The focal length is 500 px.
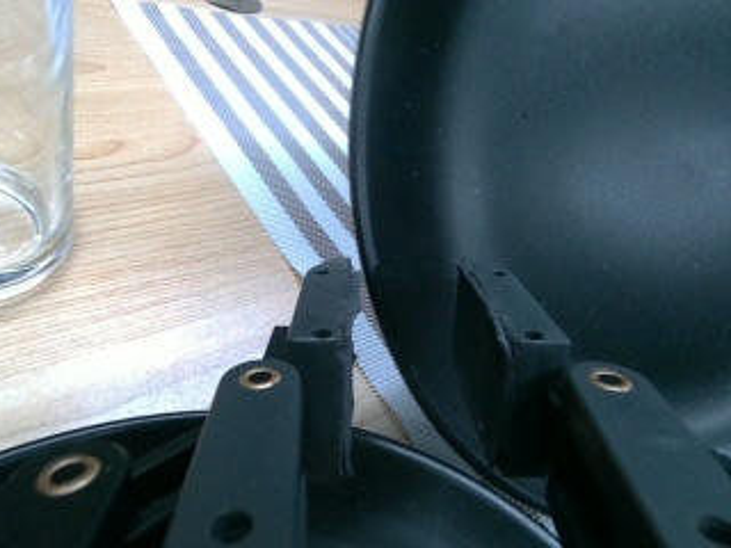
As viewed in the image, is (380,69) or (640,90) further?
(640,90)

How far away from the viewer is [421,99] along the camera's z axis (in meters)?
0.109

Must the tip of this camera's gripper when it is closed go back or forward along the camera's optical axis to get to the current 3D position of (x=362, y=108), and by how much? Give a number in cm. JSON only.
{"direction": "back", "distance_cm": 1.8}

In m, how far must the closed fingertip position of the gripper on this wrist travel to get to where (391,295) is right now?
0.010

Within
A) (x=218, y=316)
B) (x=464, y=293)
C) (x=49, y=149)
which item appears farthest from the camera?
(x=218, y=316)

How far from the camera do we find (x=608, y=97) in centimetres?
14.2

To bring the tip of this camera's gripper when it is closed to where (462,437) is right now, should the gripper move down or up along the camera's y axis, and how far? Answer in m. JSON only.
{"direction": "down", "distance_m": 0.027}

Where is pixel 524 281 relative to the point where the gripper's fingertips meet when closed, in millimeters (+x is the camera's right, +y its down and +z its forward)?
(38, -6, 30)

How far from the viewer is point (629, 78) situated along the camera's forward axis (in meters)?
0.142

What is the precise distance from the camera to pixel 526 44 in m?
0.126

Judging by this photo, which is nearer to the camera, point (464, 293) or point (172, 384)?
point (464, 293)

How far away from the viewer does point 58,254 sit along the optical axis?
0.151m

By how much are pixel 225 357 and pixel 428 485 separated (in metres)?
0.084

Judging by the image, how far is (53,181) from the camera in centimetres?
13.1

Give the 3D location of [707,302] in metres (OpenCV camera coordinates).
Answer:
(0.114, 0.010, 0.166)

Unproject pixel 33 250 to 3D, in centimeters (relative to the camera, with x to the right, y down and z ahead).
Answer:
(-9.5, -0.7, 13.9)

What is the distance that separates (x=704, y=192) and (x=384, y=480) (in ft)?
0.445

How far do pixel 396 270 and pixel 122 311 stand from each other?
99 millimetres

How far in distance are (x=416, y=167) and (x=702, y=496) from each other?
82mm

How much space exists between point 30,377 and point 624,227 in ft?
0.585

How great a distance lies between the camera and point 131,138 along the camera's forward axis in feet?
0.691

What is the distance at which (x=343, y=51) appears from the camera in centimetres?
35.4

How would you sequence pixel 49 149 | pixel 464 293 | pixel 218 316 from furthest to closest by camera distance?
pixel 218 316 > pixel 49 149 > pixel 464 293

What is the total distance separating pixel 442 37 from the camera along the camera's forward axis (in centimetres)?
10.7

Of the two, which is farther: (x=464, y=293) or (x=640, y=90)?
(x=640, y=90)

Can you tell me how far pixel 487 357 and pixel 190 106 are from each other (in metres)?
0.214

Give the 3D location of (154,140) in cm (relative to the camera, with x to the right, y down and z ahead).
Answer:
(-9.3, -5.9, 21.5)
